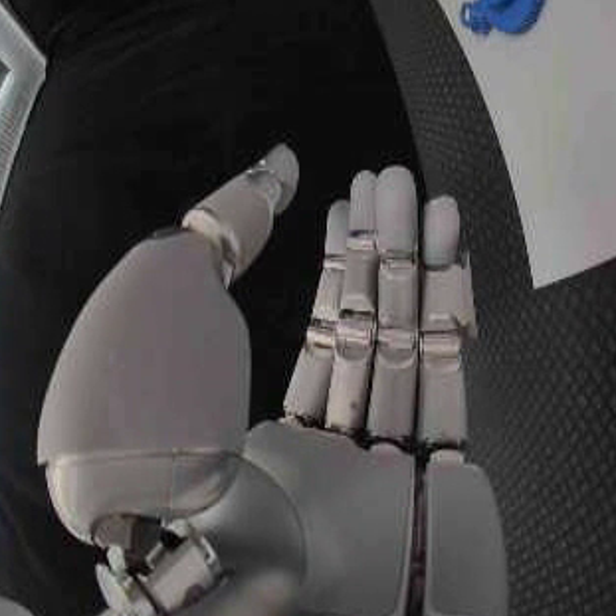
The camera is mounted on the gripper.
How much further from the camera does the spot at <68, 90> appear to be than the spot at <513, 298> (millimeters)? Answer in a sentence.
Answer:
The spot at <68, 90> is more remote from the camera than the spot at <513, 298> by 513 millimeters.
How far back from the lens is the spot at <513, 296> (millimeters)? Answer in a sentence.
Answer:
The distance between the lens and the spot at <513, 296> is 188 millimeters.
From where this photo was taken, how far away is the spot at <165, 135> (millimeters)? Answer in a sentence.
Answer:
Measured from the camera, the spot at <165, 135> is 657 millimeters away.
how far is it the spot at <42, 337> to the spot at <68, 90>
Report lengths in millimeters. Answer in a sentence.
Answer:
The distance from the spot at <42, 337> to the spot at <68, 90> is 850 millimeters.
